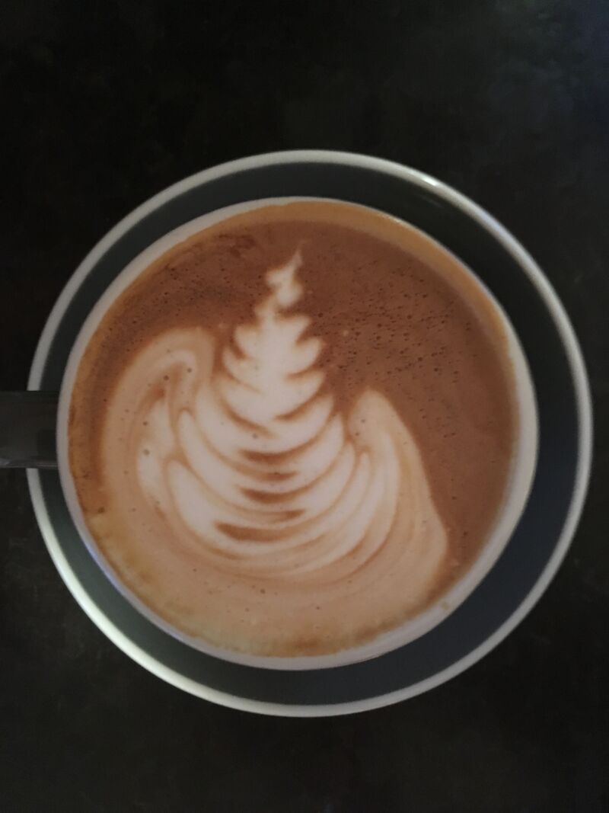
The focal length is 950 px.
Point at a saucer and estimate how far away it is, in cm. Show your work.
Location: (548, 480)
Edges: (325, 712), (369, 158)
Apparent span = sqrt((369 - 325)^2 + (712 - 158)^2) = 556 px
Physical span ≈ 14.2 cm
Distance = focal length * physical span / apparent span = 950 * 14.2 / 556 = 24.3 cm
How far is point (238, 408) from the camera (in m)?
0.235
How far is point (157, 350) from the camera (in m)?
0.238
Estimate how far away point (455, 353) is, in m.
0.233
